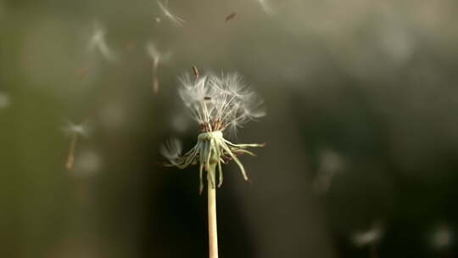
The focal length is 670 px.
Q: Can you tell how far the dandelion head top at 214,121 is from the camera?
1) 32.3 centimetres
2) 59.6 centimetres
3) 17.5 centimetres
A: 3
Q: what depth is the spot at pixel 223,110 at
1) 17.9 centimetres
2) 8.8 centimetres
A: 1
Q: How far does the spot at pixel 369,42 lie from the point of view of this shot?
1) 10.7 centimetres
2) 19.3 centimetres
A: 2
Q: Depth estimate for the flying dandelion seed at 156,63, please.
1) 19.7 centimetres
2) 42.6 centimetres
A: 1
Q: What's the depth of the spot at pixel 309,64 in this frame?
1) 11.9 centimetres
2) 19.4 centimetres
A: 2
